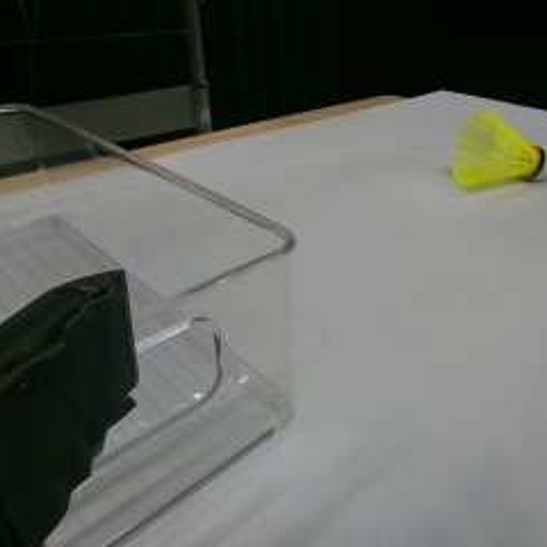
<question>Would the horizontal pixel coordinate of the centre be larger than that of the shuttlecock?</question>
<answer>no</answer>
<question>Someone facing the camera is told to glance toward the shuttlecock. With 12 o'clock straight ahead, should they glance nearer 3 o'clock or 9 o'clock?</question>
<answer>9 o'clock</answer>
